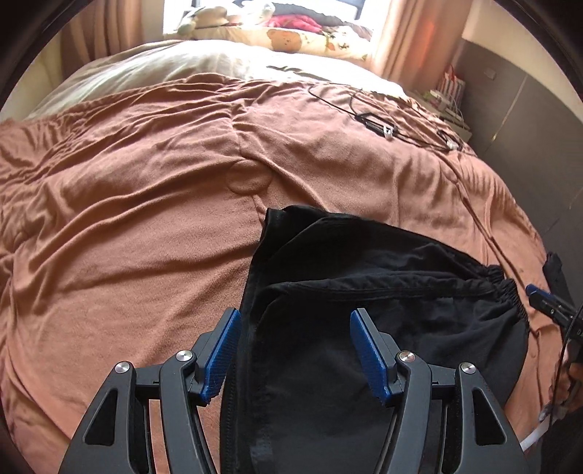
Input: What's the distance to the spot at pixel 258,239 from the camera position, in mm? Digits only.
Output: 217
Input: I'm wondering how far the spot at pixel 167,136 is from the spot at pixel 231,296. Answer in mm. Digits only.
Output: 279
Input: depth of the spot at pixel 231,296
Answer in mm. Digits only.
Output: 187
